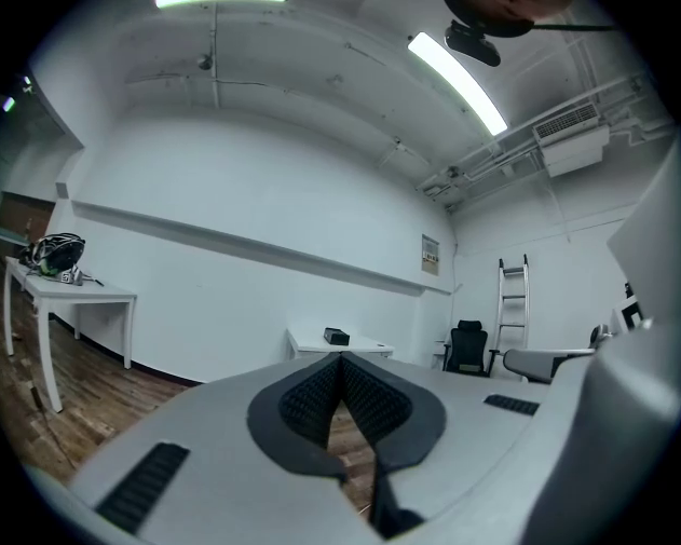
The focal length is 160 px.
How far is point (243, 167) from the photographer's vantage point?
140.0cm

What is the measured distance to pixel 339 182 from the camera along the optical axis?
1.839 meters

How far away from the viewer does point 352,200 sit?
6.162 ft

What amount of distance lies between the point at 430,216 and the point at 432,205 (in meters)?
0.282

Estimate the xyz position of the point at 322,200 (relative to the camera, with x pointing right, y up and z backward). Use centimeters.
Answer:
(-20.3, 80.6, -171.7)

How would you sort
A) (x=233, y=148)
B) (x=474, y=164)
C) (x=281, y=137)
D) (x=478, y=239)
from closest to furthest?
(x=233, y=148) < (x=281, y=137) < (x=474, y=164) < (x=478, y=239)

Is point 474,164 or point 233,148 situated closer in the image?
point 233,148

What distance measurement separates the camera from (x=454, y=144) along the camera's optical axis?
1667mm

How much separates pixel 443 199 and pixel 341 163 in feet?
6.629

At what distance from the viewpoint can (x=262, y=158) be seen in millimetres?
1496

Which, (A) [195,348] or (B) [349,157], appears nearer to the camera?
(A) [195,348]

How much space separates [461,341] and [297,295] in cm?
232.9

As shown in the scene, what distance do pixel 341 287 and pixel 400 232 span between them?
112.5 centimetres

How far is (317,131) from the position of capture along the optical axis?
180.6cm

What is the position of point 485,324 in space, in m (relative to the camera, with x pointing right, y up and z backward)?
(2.115, -0.759, -1.869)

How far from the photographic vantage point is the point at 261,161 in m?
1.488

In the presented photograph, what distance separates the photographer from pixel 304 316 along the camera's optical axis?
5.383 ft

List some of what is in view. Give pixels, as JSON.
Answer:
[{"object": "white table", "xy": [339, 348]}]
